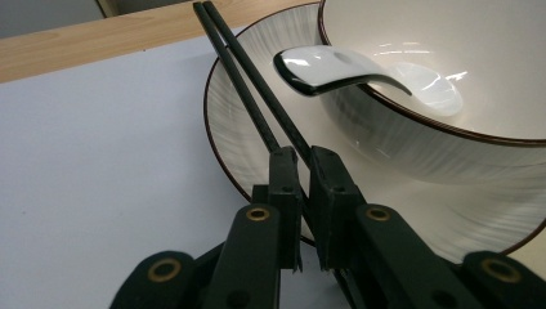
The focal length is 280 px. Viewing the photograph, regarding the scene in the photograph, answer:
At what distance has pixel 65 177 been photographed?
0.152m

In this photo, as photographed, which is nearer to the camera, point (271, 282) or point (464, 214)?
point (271, 282)

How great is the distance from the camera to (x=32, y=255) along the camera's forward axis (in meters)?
0.129

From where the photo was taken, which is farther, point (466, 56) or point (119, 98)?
point (119, 98)

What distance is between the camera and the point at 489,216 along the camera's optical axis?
0.123 meters

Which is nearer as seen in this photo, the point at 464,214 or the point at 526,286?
the point at 526,286

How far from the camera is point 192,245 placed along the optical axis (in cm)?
13.3

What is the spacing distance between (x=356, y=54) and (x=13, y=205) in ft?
0.586

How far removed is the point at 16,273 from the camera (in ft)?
0.411

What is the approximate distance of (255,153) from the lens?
14.9 cm

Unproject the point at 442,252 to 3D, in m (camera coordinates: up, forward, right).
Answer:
(-0.039, 0.111, 0.068)

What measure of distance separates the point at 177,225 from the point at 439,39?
6.66 inches

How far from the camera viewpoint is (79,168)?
0.510 feet

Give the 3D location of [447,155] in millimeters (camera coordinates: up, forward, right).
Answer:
(0, 90, 56)

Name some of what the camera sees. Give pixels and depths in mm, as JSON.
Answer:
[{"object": "plate", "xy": [238, 138], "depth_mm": 148}, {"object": "white spoon", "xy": [329, 68], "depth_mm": 75}]

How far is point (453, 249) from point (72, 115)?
0.220 m

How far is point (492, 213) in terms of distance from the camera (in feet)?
0.408
